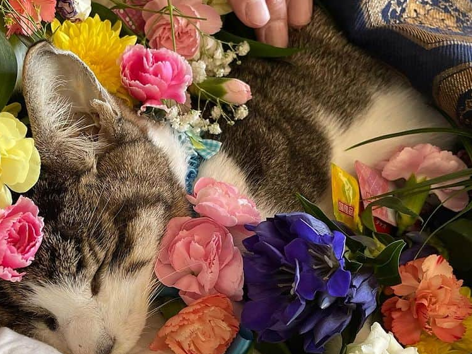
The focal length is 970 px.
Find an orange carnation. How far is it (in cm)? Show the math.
Position in the image: (427, 302)
Endpoints: (407, 344), (446, 260)
Apparent size = sqrt((446 - 407)^2 + (344 - 260)^2) = 93 px
Physical size: about 5.0 cm
Distance from the camera = focal length * physical size / apparent size = 970 * 5.0 / 93 = 52.2 cm
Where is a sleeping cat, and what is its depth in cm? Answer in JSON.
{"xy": [149, 168], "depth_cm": 57.6}
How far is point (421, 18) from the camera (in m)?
0.613
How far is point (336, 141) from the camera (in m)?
0.631
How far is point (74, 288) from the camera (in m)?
0.527
